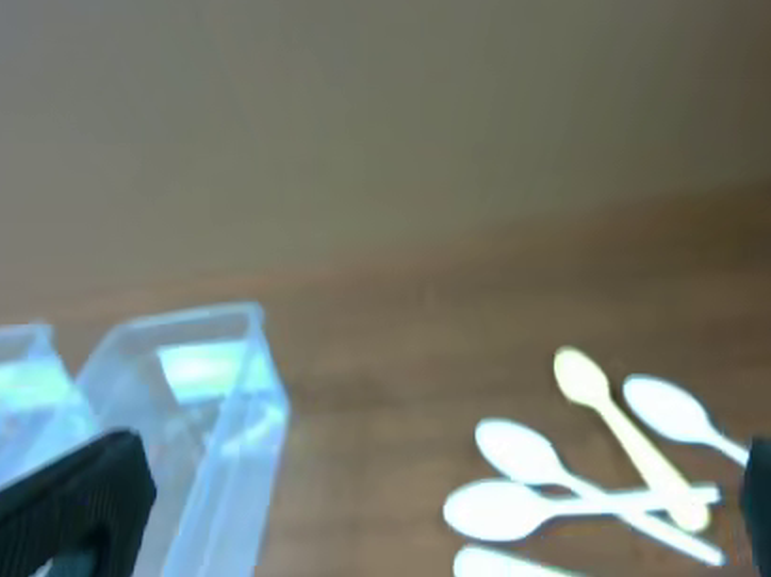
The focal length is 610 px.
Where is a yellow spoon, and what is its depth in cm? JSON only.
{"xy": [583, 379], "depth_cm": 47.6}
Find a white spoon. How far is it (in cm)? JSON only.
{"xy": [666, 408], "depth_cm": 44.0}
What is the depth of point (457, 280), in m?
0.615
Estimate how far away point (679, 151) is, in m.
0.629
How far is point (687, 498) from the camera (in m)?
0.382
